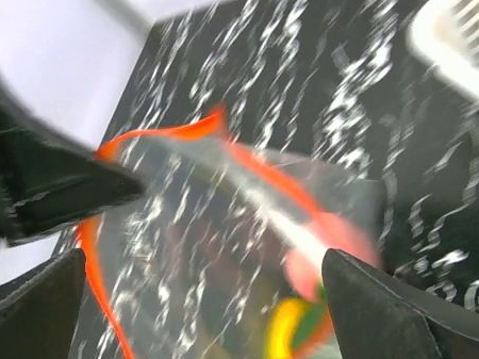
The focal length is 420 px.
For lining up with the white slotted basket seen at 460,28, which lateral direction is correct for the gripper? right
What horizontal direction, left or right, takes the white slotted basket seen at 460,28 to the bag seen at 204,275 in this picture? left
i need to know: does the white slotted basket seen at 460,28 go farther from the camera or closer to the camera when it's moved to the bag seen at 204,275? farther
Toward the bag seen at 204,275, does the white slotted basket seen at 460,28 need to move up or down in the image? down
